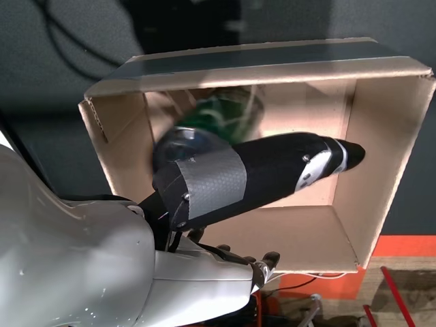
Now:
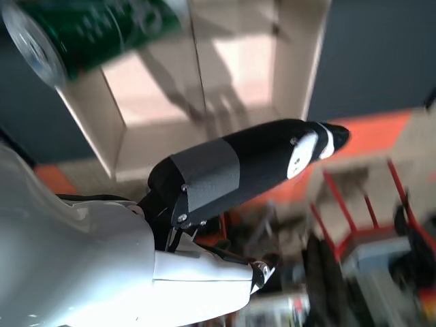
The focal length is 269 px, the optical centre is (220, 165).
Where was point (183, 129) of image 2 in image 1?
[230, 222]
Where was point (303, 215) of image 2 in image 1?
[356, 321]
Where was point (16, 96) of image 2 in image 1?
[75, 170]
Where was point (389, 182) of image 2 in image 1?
out of view
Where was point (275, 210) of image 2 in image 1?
[321, 307]
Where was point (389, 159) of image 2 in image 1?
out of view
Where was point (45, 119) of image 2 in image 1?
[95, 193]
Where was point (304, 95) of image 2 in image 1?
[382, 211]
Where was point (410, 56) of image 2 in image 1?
out of view
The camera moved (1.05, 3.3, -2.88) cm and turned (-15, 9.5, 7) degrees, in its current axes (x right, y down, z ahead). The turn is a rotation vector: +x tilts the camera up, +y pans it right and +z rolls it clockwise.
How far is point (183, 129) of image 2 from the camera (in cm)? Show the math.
In image 1: (230, 222)
Lens distortion: small
With the camera's turn undone = (230, 222) rotated by (15, -9.5, -7) degrees = (188, 152)
Disparity in y = 152 − 129 = 23 px
Pixels from centre = 152 − 165 = -13 px
Depth = (focal length × move down − pixels from centre × move ahead) / disparity = (269 × 3.3 − (-13) × (-2.88)) / 23 = (887.7 − 37.44) / 23 = 850.26 / 23 = 37.0 cm
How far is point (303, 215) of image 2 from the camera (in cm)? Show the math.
In image 1: (356, 321)
Lens distortion: small
With the camera's turn undone = (356, 321) rotated by (15, -9.5, -7) degrees = (305, 219)
Disparity in y = 219 − 215 = 4 px, too small to triangulate
Estimated depth ≈ 220.5 cm
